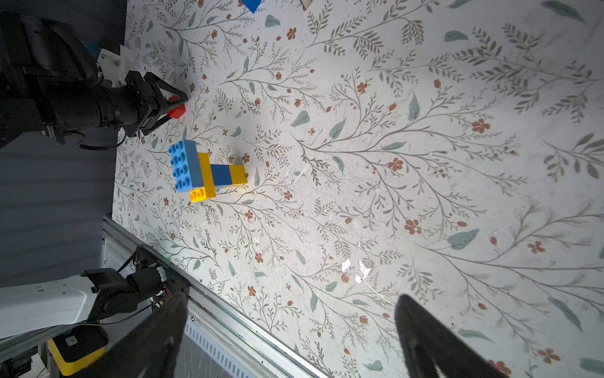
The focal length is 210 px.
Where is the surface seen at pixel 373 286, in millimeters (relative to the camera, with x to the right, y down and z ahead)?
(112, 130, 292)

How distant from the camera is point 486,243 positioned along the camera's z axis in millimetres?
234

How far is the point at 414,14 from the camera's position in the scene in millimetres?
256

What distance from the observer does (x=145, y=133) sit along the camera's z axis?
1.386ft

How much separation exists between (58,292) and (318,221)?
1.405ft

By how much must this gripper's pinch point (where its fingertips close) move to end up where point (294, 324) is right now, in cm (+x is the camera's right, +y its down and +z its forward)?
(0.2, 16.5, 25.7)

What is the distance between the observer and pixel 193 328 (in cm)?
46.7

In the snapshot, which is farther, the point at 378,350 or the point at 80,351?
the point at 80,351

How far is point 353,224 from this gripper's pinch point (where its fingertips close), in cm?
22.3

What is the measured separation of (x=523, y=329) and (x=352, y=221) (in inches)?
7.89

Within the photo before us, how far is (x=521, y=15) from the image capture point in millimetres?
214

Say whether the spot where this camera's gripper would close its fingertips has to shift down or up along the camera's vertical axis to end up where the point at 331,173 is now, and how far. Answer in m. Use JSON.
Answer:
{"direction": "up", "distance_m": 0.067}

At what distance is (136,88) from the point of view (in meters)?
0.343

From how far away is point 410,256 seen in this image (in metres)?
0.269

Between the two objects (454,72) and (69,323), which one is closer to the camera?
(454,72)

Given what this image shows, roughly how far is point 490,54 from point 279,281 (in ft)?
1.285

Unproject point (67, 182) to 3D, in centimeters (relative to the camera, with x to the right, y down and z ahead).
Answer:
(-58.1, -0.7, 54.6)

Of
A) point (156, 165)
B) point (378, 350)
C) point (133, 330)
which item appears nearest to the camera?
point (133, 330)

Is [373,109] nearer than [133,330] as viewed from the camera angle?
No

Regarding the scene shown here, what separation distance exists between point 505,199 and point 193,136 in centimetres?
49.8

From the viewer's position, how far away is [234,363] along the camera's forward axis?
0.416 meters

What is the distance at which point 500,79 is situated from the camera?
223 mm

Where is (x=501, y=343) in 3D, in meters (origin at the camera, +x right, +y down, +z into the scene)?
(0.230, 0.162, 0.232)

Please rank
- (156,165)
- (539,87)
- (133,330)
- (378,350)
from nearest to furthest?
(133,330) → (539,87) → (378,350) → (156,165)

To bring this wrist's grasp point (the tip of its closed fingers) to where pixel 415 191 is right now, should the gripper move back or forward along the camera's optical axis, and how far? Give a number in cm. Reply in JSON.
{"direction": "forward", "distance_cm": 16.9}

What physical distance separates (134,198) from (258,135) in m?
0.419

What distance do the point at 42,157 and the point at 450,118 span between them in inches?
31.83
